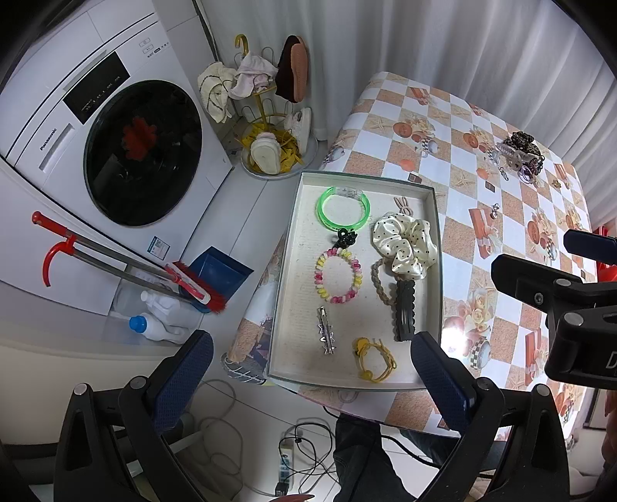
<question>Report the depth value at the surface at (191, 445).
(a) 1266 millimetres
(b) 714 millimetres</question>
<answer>(b) 714 millimetres</answer>
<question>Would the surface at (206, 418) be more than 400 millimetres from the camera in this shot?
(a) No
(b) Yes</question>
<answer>(b) Yes</answer>
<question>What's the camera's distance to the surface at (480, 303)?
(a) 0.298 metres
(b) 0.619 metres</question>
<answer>(a) 0.298 metres</answer>
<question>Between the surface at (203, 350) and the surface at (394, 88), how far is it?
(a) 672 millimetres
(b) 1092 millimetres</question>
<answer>(a) 672 millimetres</answer>
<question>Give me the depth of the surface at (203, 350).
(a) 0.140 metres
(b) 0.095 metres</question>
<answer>(b) 0.095 metres</answer>
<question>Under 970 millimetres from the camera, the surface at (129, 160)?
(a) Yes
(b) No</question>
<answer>(a) Yes</answer>
